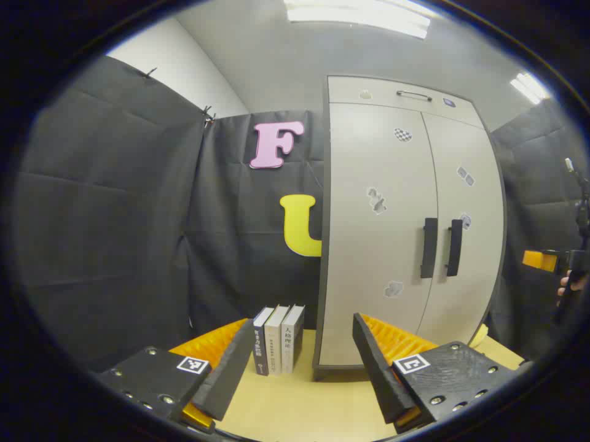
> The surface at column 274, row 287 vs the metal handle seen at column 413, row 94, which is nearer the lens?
metal handle seen at column 413, row 94
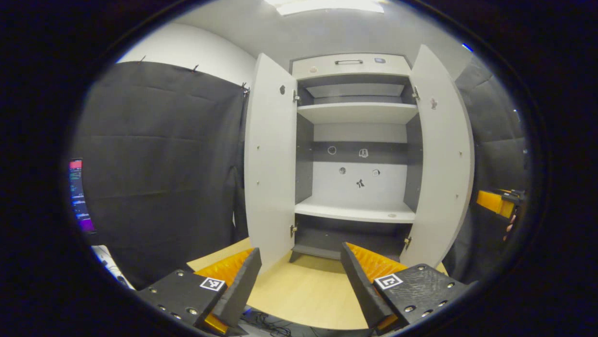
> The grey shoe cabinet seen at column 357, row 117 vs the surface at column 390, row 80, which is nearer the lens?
surface at column 390, row 80
